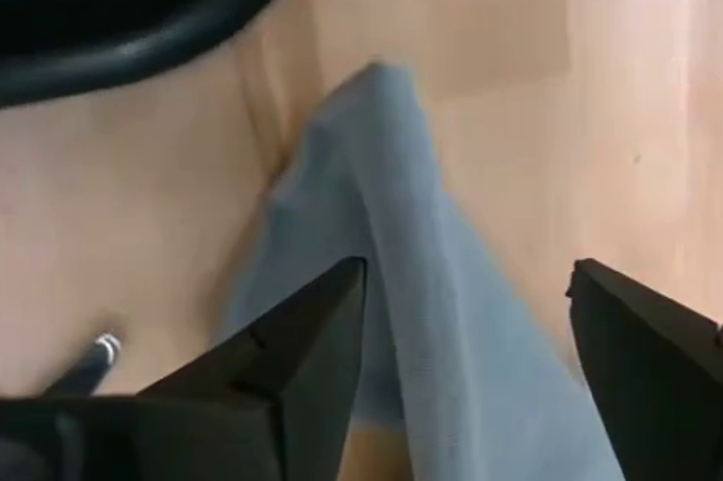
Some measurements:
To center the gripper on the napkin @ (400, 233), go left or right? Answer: left
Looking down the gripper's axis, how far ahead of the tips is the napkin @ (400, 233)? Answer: 0.057 m
